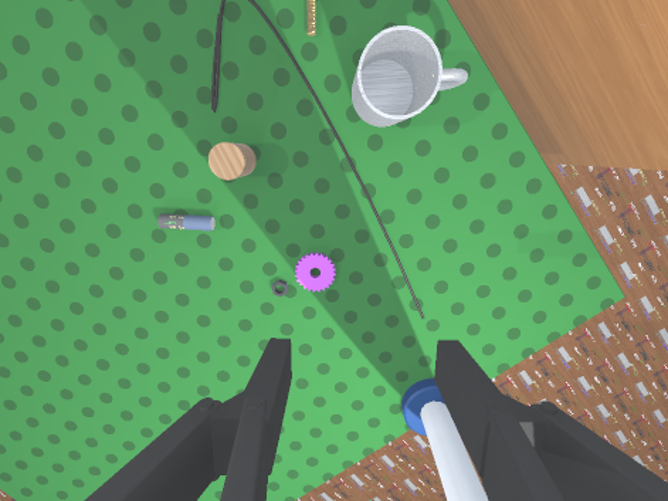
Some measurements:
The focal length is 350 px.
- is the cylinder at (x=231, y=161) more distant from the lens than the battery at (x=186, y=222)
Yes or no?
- No.
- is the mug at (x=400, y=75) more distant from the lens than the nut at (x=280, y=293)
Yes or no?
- No.
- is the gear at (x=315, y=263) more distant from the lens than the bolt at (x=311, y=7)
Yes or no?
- Yes.
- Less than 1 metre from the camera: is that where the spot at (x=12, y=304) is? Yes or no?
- Yes.
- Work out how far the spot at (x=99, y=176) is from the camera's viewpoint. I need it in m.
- Looks like 0.431 metres.
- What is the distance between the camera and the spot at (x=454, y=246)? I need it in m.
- Estimated at 0.456 metres.
